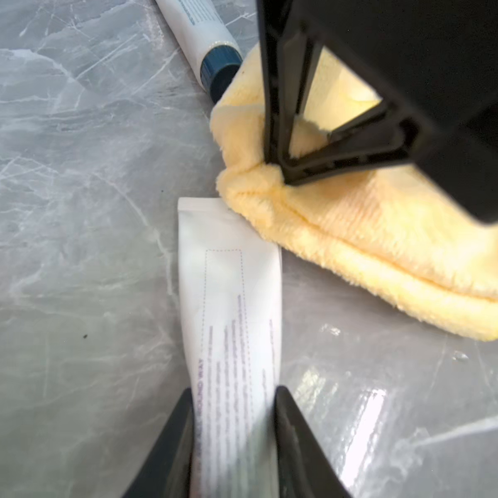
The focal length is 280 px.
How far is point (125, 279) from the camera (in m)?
0.12
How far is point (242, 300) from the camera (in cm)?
11.0
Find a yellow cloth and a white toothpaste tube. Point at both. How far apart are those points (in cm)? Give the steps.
Yellow cloth: at (377, 225), depth ≈ 10.8 cm
White toothpaste tube: at (230, 265), depth ≈ 11.7 cm
Offset in the image plane ≈ 5.9 cm
Depth offset = 11.7 - 10.8 = 0.9 cm
Straight-line distance = sqrt(offset in the image plane^2 + depth offset^2) = sqrt(5.9^2 + 0.9^2) = 6.0 cm
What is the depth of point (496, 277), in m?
0.10
